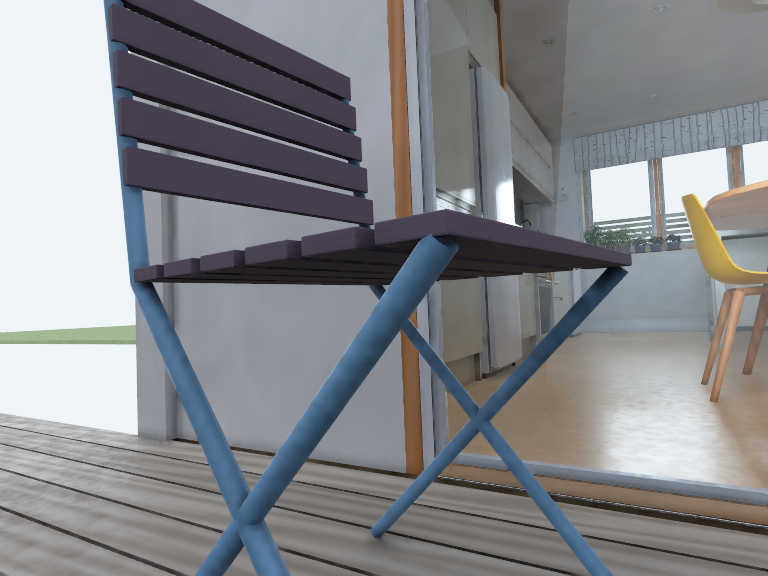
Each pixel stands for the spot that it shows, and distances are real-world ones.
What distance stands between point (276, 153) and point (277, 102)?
0.10 meters

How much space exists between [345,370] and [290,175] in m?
0.49

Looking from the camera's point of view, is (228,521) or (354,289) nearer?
(228,521)

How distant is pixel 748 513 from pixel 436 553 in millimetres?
546

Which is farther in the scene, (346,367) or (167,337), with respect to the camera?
(167,337)

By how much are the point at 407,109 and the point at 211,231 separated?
737 millimetres

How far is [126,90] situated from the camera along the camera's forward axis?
0.56 meters

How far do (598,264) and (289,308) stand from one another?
952mm

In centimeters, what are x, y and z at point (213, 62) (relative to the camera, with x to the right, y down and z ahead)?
(-23.7, -31.3, 66.2)

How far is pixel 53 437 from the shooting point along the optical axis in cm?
165.6

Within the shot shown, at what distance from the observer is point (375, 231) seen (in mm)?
297

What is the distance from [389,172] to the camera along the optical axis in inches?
46.61

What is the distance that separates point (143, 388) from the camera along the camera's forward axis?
1.60 meters

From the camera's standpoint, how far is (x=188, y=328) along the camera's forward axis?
1.55 metres

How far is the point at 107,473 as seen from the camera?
4.089 ft

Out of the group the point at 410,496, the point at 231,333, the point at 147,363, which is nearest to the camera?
the point at 410,496

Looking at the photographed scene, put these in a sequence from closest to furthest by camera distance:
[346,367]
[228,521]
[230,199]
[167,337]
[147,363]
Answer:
[346,367]
[167,337]
[230,199]
[228,521]
[147,363]

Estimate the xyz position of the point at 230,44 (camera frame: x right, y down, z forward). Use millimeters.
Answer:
(-225, -356, 697)

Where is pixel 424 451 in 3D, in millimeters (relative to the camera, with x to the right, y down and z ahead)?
(96, 387, 1127)

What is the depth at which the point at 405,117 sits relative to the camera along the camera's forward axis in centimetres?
116.4

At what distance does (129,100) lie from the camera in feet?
1.81

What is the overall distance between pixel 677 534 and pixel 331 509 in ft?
2.05

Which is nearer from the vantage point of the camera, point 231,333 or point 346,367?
point 346,367
